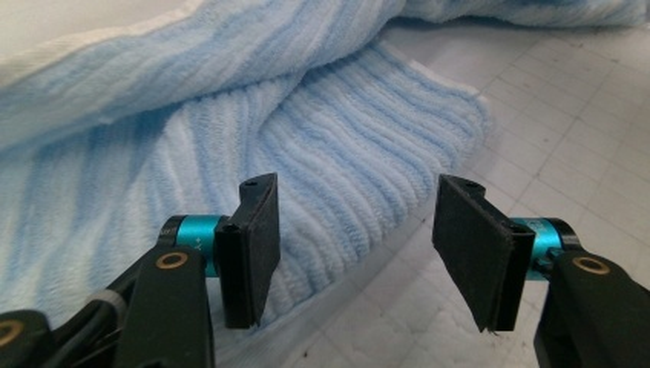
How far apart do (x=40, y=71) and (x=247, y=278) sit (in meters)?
0.11

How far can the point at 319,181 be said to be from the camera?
0.392 feet

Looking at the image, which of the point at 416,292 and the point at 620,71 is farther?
the point at 620,71

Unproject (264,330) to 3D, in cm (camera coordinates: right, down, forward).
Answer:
(-1.9, 4.7, 10.6)

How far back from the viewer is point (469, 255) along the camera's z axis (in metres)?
0.08

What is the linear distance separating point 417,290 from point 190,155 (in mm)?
92

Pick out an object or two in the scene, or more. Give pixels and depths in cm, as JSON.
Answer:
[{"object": "mat", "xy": [566, 98], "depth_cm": 19.1}, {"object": "ribbed towel", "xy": [322, 154], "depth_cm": 13.4}]

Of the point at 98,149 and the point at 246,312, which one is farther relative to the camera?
the point at 98,149

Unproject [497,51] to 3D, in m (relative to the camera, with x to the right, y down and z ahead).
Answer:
(0.113, -0.087, 0.217)

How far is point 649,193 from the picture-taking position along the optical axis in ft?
0.50

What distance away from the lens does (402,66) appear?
0.18m

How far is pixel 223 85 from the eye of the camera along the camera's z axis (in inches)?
5.60

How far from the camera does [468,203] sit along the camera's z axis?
0.08 metres

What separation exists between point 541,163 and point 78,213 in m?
0.19

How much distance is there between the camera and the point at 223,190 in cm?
10.6

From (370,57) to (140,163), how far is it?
5.10 inches

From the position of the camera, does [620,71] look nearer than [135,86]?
No

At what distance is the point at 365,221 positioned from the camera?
0.11 m
